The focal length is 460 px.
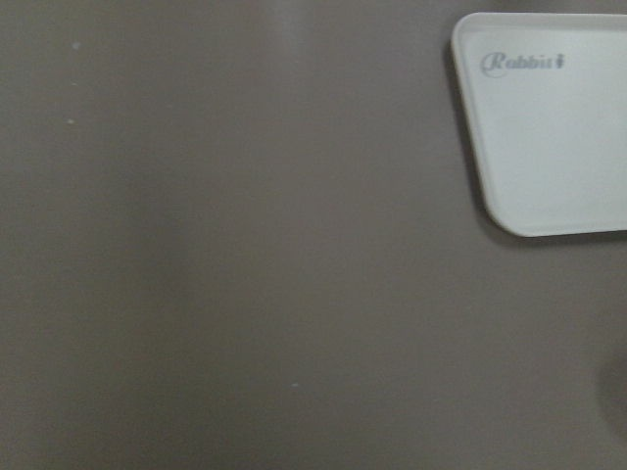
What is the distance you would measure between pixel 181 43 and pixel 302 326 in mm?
270

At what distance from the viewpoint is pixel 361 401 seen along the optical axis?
0.350 metres

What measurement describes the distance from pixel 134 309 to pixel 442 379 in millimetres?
246

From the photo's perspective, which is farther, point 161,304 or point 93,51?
point 93,51

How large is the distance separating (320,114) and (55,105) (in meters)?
0.224

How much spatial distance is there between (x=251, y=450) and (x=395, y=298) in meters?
0.160

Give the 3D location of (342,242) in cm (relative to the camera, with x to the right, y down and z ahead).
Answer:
(2.4, 0.4, 37.8)

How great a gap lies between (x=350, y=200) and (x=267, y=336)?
132mm

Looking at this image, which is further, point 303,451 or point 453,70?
point 453,70

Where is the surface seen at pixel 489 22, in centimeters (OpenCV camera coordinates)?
(16.9, -20.8, 43.9)

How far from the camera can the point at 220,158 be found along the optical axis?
38.4cm

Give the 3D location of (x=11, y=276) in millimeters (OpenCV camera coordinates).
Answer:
(-231, 30, 346)

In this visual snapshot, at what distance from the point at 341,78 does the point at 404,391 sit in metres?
0.274

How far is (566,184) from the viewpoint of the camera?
1.350ft

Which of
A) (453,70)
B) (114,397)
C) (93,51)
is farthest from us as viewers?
(453,70)

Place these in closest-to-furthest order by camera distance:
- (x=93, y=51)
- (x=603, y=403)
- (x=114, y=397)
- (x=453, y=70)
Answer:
(x=114, y=397) → (x=603, y=403) → (x=93, y=51) → (x=453, y=70)

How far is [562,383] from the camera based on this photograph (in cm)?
37.0

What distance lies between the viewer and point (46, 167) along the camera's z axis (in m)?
0.368

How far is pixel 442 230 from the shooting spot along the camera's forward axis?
0.390 metres

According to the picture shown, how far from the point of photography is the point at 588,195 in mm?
411

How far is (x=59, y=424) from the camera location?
0.325 metres

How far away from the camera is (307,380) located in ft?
1.148
